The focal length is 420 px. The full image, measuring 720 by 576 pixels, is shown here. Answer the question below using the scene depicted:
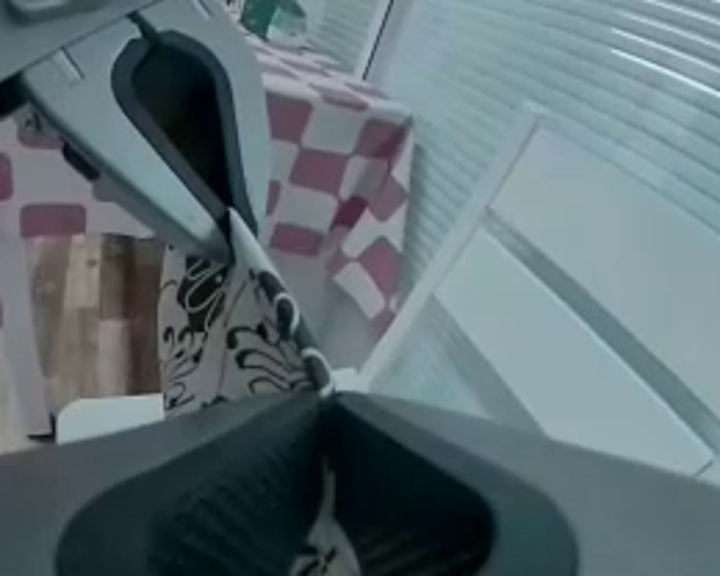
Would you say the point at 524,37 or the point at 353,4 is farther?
the point at 353,4

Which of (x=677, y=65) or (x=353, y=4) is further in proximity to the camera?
(x=353, y=4)

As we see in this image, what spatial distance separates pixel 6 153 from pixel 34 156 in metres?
0.032

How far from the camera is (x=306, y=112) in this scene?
51.3cm

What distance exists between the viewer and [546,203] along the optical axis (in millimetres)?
389

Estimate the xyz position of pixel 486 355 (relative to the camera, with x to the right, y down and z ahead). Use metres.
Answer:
(0.134, 0.075, 0.449)

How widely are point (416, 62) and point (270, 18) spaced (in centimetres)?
32.4

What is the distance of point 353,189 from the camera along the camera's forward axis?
0.645m

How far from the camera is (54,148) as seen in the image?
38.1cm

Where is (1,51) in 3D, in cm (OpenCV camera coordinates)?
(-10.7, -6.5, 8.4)

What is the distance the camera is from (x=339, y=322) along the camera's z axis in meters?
0.862

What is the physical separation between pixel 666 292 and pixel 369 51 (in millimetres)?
626

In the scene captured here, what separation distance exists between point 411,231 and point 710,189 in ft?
1.412

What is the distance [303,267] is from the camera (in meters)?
0.707

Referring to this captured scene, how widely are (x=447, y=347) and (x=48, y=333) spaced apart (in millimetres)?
975

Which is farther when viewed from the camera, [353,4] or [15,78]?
[353,4]

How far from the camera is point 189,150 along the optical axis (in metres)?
0.164

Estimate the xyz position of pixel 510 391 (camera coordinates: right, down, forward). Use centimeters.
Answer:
(15.3, 10.9, 42.4)

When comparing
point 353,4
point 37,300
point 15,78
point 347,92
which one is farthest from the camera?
point 37,300

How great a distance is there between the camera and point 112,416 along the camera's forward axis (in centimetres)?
43.1

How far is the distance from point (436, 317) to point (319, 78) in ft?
1.345

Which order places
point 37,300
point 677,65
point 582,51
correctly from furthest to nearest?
point 37,300 → point 582,51 → point 677,65

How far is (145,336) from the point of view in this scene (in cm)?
103.5
